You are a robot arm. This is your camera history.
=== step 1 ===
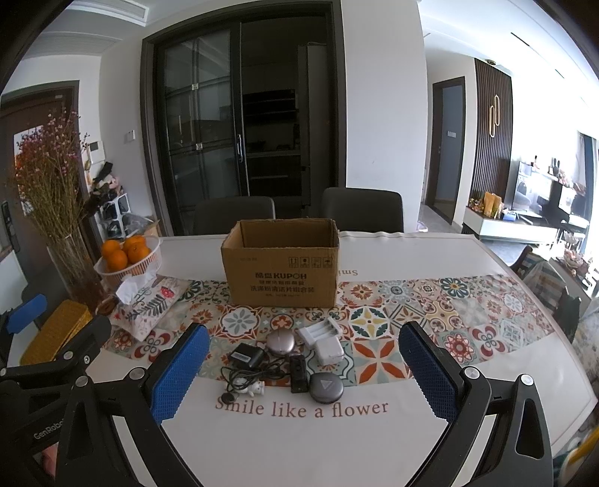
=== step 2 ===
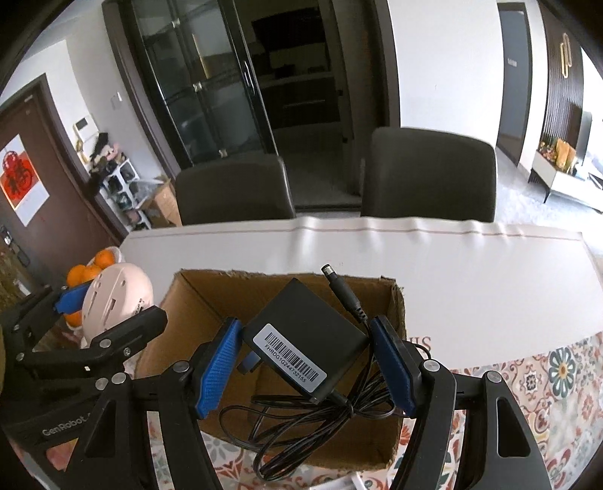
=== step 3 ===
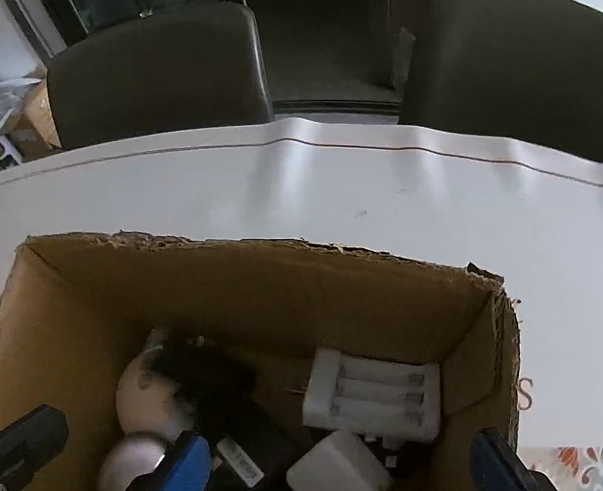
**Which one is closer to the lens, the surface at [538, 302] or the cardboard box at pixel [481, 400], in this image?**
The cardboard box at pixel [481, 400].

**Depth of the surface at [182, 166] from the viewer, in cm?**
39.6 centimeters.

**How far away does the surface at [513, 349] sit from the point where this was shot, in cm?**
10.5 centimeters.

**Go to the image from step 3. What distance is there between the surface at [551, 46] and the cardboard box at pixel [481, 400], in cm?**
50.9 centimeters.

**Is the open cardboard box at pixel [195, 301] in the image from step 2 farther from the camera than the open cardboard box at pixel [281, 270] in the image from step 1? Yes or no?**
No.

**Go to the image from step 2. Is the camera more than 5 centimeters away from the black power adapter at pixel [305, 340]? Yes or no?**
Yes.

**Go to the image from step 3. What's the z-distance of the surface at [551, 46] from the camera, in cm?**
39.2 centimeters.

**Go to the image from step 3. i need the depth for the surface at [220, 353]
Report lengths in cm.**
25.5 centimeters.

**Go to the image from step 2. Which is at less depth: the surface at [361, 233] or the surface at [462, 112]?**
The surface at [361, 233].

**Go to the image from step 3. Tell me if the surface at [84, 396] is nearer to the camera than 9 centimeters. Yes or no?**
No.

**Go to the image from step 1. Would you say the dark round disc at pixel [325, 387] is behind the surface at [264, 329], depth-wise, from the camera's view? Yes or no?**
No.

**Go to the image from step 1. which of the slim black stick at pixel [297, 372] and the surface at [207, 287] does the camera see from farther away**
The surface at [207, 287].

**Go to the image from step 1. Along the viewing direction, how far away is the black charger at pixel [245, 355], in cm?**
35.9 centimeters.

